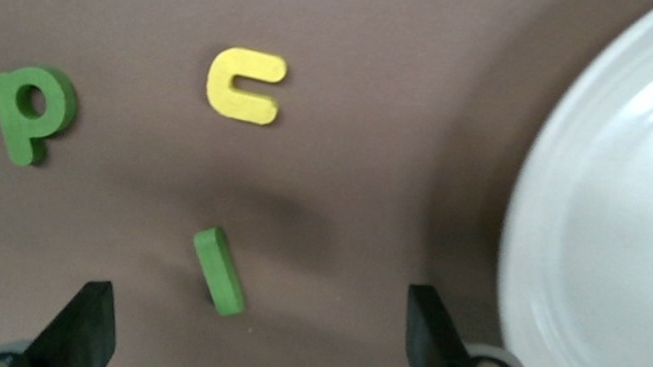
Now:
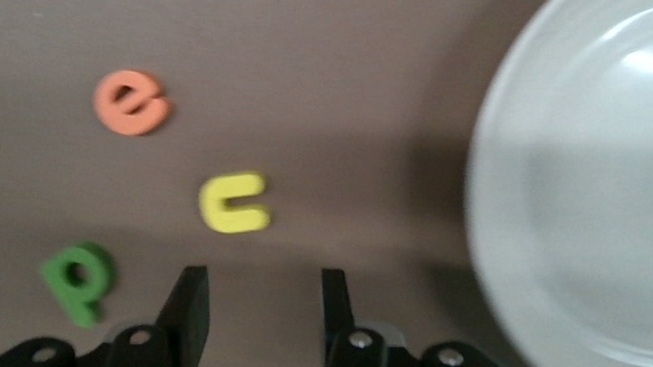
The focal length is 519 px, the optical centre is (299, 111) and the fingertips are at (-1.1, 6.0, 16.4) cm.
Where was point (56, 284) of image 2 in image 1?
[4, 106]
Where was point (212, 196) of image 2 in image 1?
[222, 67]
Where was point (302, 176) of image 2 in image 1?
[330, 82]
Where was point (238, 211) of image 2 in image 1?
[244, 95]
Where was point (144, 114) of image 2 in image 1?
out of view
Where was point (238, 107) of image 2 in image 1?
out of view
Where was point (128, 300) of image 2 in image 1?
[81, 152]
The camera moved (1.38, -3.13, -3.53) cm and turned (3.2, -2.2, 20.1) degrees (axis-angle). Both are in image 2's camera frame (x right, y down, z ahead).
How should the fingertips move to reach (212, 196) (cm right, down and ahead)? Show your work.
Same point in image 1: (222, 67)
Lens distortion: small
Without the rotation = (222, 67) rotated by (-3.2, 2.2, -20.1) degrees = (237, 121)
Parallax in y = 121 - 196 = -75 px
Pixels from centre = 121 - 111 = 10 px
Depth = (focal length · move down - pixels from centre · move ahead) / parallax = (519 · (-3.13) - 10 · (-3.53)) / (-75) = (-1624.47 - (-35.3)) / (-75) = -1589.17 / (-75) = 21.2 cm
Right of the camera = (x - centre x) · depth / focal length = (212 - 299) · 21.2 / 519 = -3.6 cm
Down from the camera = (y - centre y) · depth / focal length = (196 - 111) · 21.2 / 519 = 3.5 cm
Offset = (right, down, depth) - fingertips = (-3.6, 3.5, 21.2) - (-1.1, 6.0, 16.4) = (-2.5, -2.5, 4.8) cm
Between the fingers? no
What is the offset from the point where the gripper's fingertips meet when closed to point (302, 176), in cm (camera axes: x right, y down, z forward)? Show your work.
Same point in image 1: (330, 82)
Lens distortion: small
Without the rotation = (330, 82) rotated by (-3.2, 2.2, -20.1) degrees = (343, 98)
Parallax in y = 98 - 176 = -78 px
Pixels from centre = 98 - 111 = -13 px
Depth = (focal length · move down - pixels from centre · move ahead) / parallax = (519 · (-3.13) - (-13) · (-3.53)) / (-78) = (-1624.47 - 45.89) / (-78) = -1670.36 / (-78) = 21.4 cm
Right of the camera = (x - centre x) · depth / focal length = (302 - 299) · 21.4 / 519 = 0.1 cm
Down from the camera = (y - centre y) · depth / focal length = (176 - 111) · 21.4 / 519 = 2.7 cm
Offset = (right, down, depth) - fingertips = (0.1, 2.7, 21.4) - (-1.1, 6.0, 16.4) = (1.2, -3.3, 5.0) cm
Between the fingers? no
